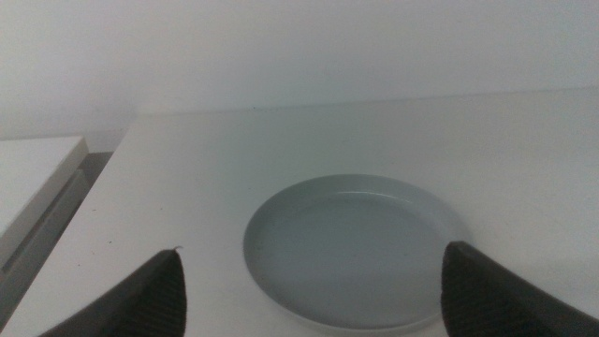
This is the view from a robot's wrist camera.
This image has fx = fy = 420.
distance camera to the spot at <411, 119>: 57.9cm
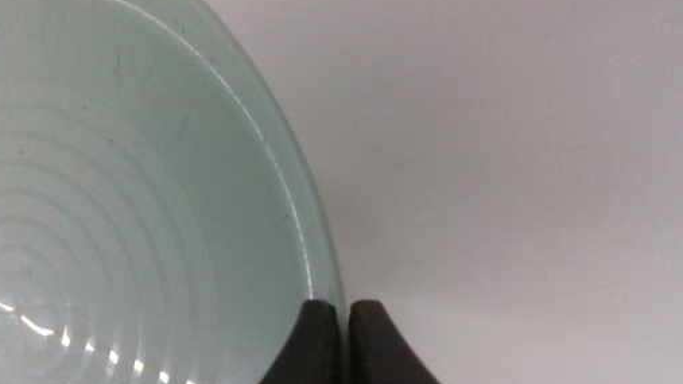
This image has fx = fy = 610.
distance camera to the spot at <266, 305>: 13.5cm
